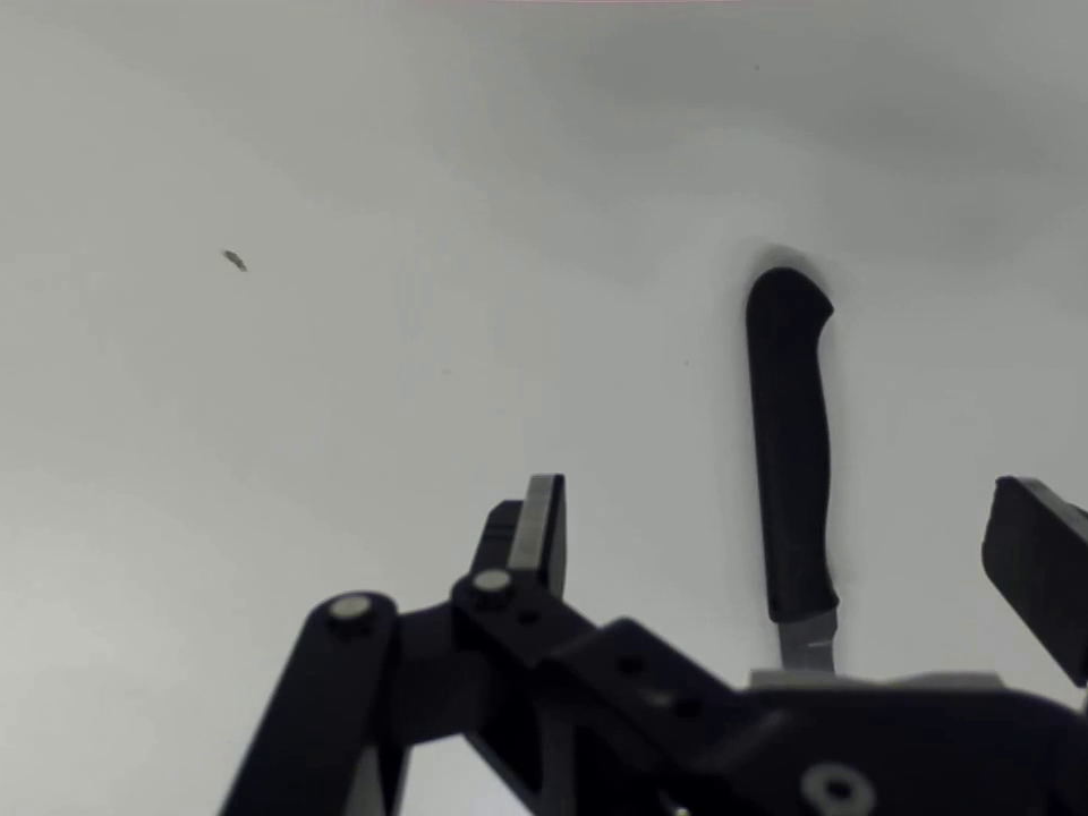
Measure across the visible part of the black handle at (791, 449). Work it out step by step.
Physical span ≈ 10.2 cm
Edge pixels: (788, 269), (795, 620)
Apparent span = √((795 - 788)² + (620 - 269)²) = 351 px
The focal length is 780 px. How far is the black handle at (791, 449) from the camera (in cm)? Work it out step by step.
Depth = focal length × physical span / apparent span = 780 × 10.2 / 351 = 22.7 cm
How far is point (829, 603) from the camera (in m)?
0.23
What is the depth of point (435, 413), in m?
0.23
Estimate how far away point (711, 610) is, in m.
0.24
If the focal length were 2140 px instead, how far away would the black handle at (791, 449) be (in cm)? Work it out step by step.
Depth = focal length × physical span / apparent span = 2140 × 10.2 / 351 = 62.2 cm
